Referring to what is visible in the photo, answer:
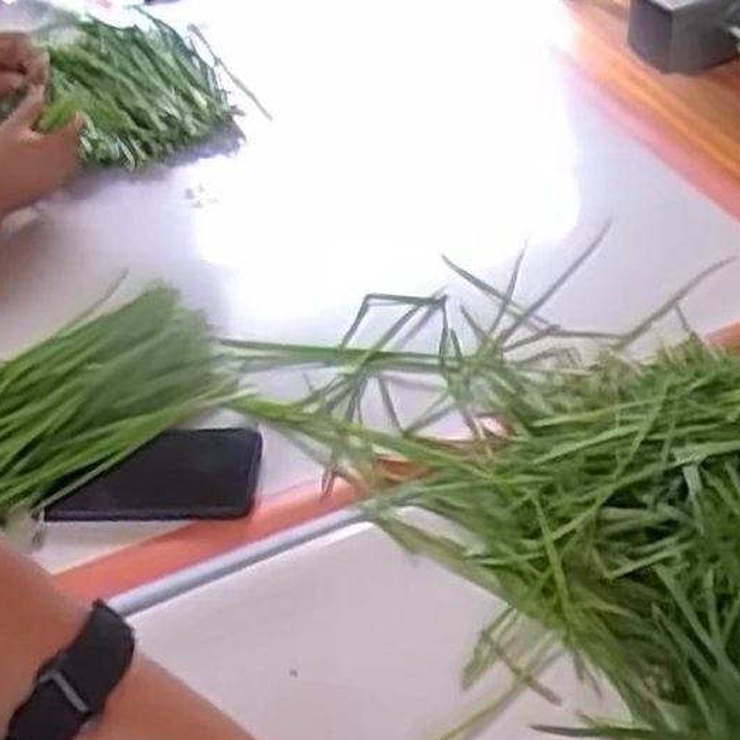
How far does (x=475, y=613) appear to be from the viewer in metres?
0.70

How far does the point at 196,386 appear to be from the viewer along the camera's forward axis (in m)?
0.82

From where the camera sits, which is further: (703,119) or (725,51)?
(703,119)

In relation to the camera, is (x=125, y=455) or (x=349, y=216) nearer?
(x=125, y=455)

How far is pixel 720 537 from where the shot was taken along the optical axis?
0.66m

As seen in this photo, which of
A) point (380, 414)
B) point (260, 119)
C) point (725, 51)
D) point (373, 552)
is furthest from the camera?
point (725, 51)

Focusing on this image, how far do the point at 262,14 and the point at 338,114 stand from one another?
17.7cm

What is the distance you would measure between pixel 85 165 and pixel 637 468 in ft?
2.05

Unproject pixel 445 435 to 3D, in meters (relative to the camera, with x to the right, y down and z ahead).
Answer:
(0.054, 0.047, 0.797)

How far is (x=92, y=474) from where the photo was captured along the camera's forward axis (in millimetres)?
783

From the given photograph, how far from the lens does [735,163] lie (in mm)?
2304

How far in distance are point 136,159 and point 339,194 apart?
49.8 centimetres

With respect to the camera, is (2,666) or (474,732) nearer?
(2,666)

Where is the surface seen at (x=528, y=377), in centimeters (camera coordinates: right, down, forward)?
(11.7, 0.5, 83.1)

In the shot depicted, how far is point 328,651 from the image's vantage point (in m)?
0.69

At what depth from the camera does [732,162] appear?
7.564 ft

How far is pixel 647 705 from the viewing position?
651 mm

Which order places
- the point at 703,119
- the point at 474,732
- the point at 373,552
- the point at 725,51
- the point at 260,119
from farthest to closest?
the point at 703,119
the point at 725,51
the point at 260,119
the point at 373,552
the point at 474,732

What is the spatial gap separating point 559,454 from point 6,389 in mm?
407

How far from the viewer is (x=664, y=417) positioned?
76.2 cm

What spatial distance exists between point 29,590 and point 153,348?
0.44 m

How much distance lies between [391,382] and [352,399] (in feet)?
0.11

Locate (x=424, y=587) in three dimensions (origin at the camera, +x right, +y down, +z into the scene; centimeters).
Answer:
(3.4, 13.8, 71.7)
